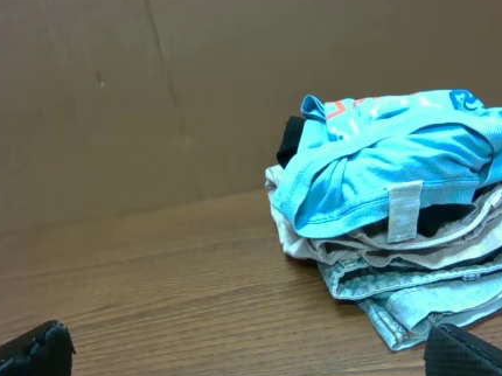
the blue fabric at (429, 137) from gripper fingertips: 27.1 cm
